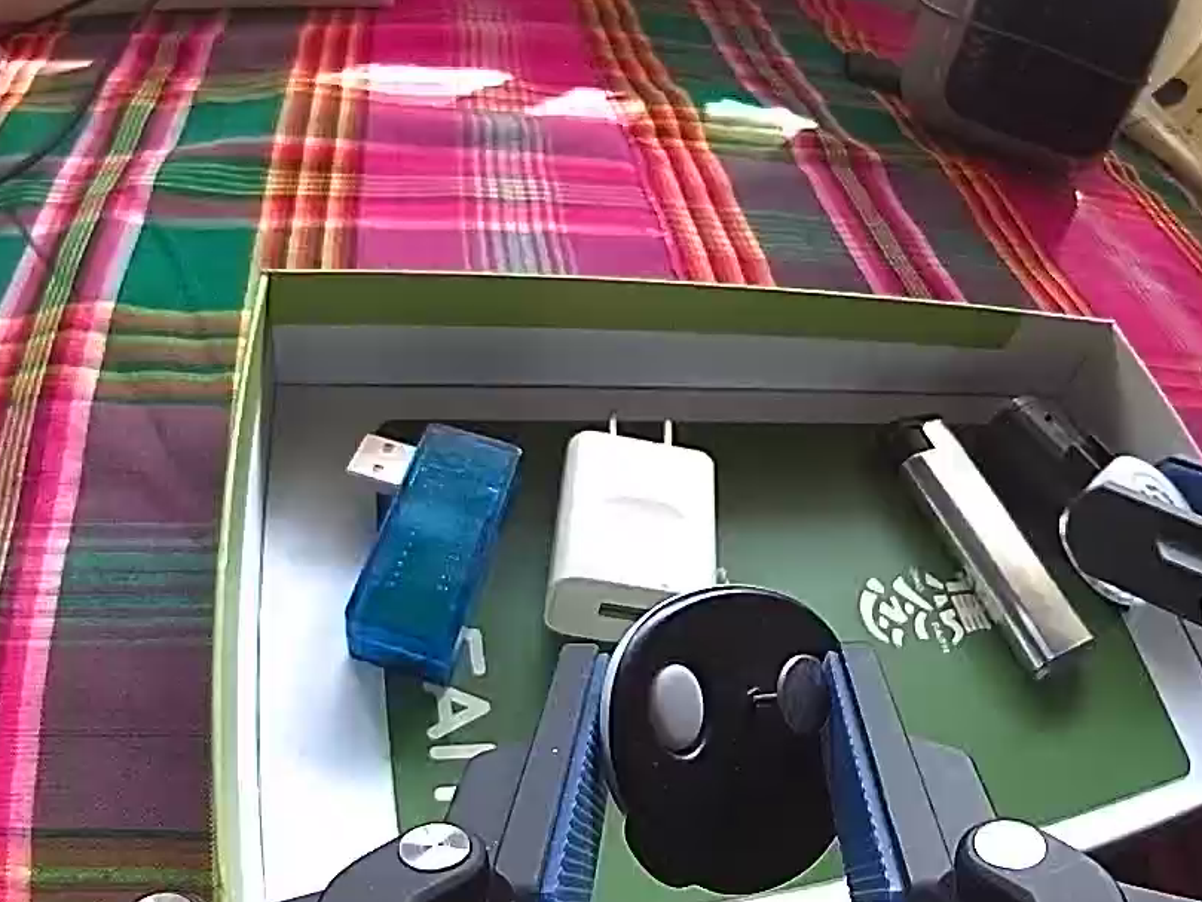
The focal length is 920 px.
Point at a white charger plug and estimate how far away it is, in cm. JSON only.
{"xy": [632, 534], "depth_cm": 17.9}
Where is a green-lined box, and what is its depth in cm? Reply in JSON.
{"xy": [639, 311], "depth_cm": 21.5}
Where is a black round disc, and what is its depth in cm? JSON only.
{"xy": [721, 734], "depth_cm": 11.1}
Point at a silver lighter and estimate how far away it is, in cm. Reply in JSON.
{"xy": [988, 563], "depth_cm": 21.6}
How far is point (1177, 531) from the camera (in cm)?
15.5
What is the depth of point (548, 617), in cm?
17.7
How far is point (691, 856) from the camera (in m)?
0.108
